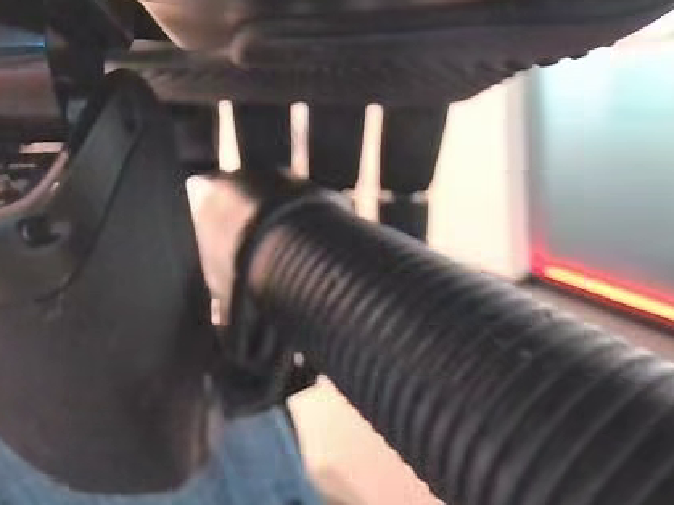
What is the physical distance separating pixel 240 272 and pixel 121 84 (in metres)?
0.04

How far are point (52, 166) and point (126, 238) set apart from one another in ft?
0.05

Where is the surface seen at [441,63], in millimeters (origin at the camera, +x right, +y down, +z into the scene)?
(16, -29, 77)

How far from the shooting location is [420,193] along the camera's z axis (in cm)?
14.0

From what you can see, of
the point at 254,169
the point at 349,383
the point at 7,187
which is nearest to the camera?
the point at 7,187

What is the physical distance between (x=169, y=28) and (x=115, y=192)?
0.02 meters

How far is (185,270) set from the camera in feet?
0.27

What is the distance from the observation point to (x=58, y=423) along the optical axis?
7.4 cm

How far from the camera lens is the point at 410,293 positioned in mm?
78

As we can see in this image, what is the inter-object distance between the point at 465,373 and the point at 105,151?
0.06 metres

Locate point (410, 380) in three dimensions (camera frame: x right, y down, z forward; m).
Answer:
(0.010, 0.018, 0.071)

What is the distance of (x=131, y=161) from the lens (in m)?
0.07

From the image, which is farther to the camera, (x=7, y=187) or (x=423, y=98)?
(x=423, y=98)

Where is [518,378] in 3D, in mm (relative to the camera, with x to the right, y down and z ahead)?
(23, 16, 65)

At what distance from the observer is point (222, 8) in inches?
2.38

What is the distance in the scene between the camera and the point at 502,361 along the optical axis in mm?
67

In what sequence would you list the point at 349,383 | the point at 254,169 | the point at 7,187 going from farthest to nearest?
1. the point at 254,169
2. the point at 349,383
3. the point at 7,187

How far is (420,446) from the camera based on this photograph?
6.9 cm

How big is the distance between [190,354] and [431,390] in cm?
4.3

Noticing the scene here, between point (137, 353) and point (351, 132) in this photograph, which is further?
point (351, 132)

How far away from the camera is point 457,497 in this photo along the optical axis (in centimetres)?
6.6

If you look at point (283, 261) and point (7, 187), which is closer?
point (7, 187)

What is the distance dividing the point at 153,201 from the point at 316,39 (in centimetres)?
3.3
